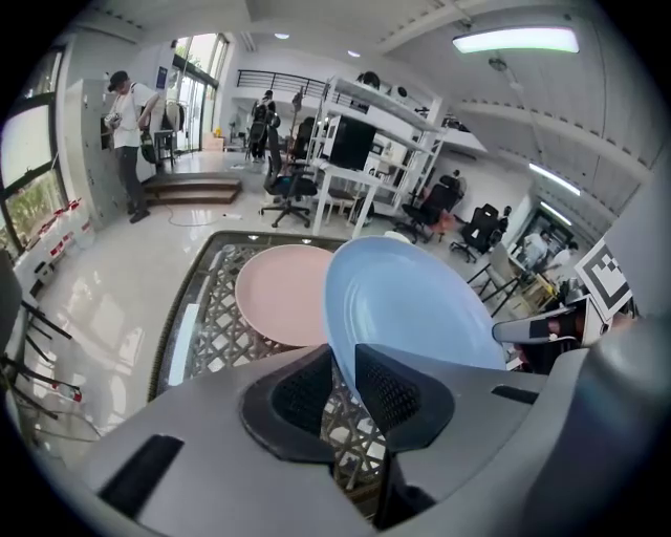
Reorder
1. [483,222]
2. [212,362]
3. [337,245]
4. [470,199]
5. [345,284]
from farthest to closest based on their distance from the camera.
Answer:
[470,199], [483,222], [337,245], [212,362], [345,284]

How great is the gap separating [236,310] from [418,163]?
357.5 cm

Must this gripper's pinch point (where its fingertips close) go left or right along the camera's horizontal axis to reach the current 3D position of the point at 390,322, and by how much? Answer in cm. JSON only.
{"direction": "right", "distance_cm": 4.2}

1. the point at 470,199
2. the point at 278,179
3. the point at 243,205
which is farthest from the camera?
the point at 470,199

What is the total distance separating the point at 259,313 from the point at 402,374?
24.3 centimetres

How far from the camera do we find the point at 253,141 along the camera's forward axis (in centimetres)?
253.6

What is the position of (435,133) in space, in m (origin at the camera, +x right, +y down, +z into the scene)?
(1.776, -2.521, 2.185)

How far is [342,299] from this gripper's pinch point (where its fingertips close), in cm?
4.1

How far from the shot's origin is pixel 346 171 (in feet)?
4.354

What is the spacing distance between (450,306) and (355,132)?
1631 mm

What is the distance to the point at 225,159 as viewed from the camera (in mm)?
2733

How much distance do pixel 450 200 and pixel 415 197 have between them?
585 millimetres

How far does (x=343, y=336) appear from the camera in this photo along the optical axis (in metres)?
0.127

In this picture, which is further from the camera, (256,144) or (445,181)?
(256,144)

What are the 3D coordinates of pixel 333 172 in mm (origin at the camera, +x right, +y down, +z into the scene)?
(-64, -857, 1304)

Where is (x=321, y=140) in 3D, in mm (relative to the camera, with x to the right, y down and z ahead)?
(-242, -1575, 1640)

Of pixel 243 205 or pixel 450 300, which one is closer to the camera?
pixel 450 300

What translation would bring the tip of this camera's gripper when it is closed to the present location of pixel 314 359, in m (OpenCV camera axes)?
(-0.024, 0.000, -0.025)

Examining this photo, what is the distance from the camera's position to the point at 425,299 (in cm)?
17.6

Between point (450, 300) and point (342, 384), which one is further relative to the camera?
point (342, 384)

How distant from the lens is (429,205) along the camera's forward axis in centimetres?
231.2

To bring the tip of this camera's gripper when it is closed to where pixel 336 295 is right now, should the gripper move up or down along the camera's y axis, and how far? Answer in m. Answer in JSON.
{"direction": "up", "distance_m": 0.029}

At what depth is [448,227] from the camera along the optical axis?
2.536 metres

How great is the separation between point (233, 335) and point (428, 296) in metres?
0.297

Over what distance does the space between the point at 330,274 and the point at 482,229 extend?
338.9 centimetres

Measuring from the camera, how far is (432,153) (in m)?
2.132

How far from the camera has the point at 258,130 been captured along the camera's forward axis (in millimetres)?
2423
